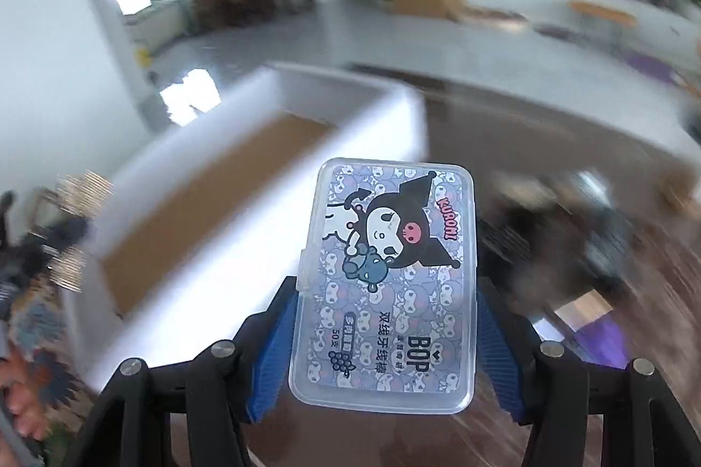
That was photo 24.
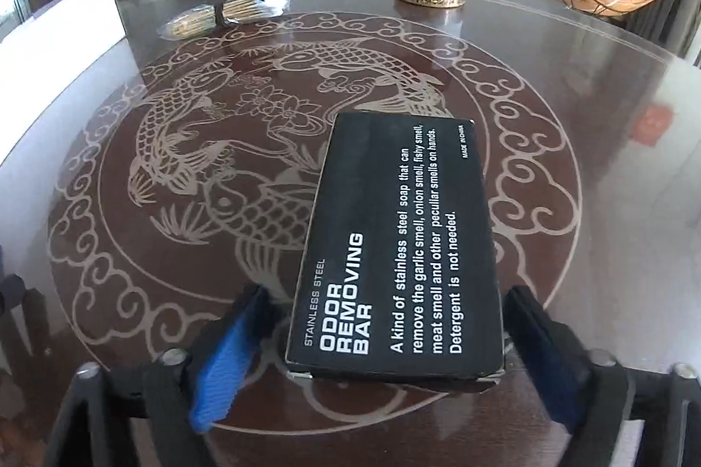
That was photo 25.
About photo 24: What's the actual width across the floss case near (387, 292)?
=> 6.1 centimeters
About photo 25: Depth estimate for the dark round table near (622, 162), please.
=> 17.7 centimeters
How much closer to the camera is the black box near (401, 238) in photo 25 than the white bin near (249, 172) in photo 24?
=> 38.8 centimeters
